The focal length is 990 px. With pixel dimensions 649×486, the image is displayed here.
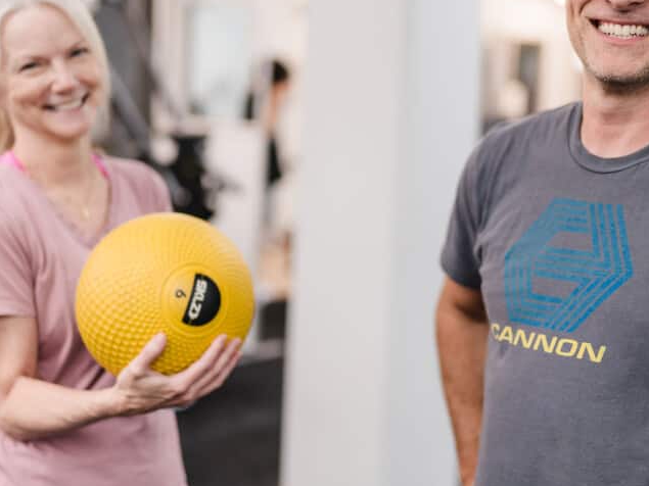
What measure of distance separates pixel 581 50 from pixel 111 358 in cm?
83

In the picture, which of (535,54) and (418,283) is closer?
(418,283)

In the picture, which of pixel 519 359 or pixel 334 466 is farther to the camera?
pixel 334 466

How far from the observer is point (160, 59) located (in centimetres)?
917

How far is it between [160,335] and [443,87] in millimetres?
1970

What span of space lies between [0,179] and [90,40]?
29 centimetres

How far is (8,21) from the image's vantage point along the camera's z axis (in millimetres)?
1668

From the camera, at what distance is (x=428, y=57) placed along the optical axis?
3.13m

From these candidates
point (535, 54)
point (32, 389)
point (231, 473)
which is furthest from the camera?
point (535, 54)

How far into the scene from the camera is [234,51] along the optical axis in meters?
9.46

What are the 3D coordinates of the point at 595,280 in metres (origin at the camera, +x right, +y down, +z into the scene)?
(0.36, 0.05, 1.30)

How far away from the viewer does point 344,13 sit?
3.18 metres

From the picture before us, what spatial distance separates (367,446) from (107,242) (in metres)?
1.85

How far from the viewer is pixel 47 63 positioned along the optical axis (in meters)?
1.68

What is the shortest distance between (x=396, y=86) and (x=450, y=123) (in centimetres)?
30

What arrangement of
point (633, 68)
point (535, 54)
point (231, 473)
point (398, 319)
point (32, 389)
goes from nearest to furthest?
point (633, 68) → point (32, 389) → point (398, 319) → point (231, 473) → point (535, 54)

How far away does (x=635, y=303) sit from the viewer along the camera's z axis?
1.26m

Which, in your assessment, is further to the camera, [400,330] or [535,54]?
[535,54]

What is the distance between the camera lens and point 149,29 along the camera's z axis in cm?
909

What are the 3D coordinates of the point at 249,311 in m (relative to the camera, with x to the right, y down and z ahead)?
(-0.12, 0.11, 1.64)

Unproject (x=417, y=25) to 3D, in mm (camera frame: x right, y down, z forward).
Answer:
(289, -679, 3060)

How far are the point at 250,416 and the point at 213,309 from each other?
3.74 meters

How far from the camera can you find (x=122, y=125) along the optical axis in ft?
19.6
